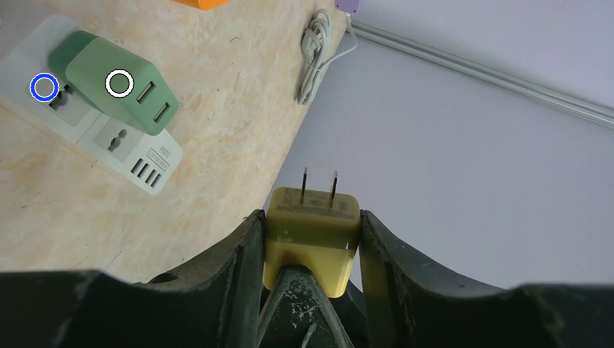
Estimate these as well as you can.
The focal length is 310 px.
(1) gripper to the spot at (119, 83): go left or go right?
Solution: left
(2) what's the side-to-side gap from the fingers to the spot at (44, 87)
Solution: left 13.1 centimetres
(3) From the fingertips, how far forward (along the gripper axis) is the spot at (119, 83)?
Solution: 4.1 centimetres
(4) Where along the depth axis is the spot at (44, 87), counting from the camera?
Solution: 15.1 centimetres
